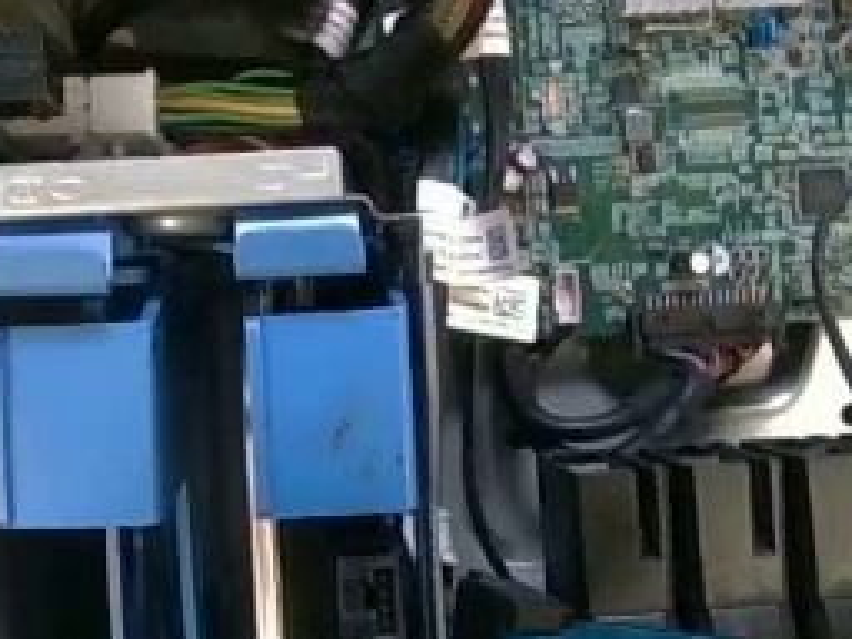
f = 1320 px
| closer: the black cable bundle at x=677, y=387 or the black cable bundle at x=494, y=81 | the black cable bundle at x=494, y=81 |
